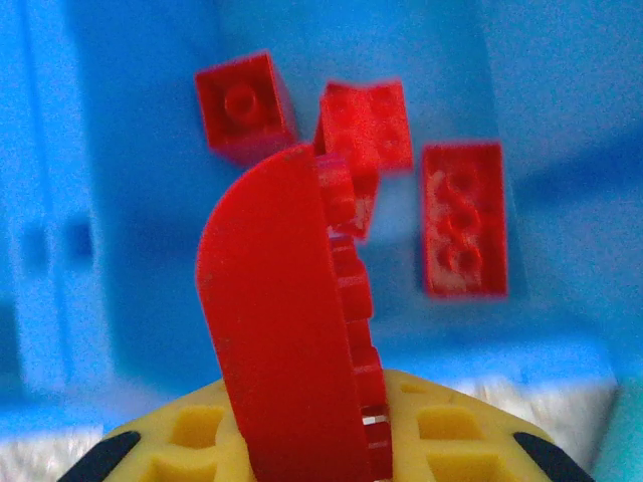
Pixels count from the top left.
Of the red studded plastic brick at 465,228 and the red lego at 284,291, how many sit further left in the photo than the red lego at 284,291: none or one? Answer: None.
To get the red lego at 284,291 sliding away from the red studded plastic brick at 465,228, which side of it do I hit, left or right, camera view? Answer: Right.
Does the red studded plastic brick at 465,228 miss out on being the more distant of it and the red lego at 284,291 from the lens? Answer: No.
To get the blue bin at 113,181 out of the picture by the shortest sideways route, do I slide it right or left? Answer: Left.
